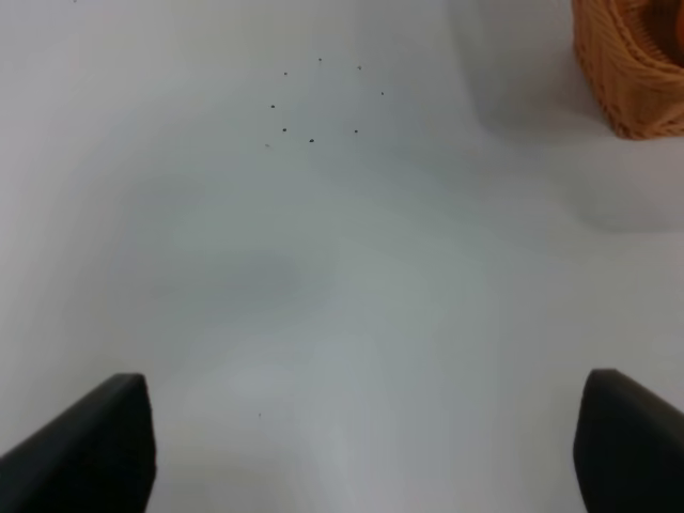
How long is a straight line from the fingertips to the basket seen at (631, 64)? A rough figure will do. 33 centimeters away.
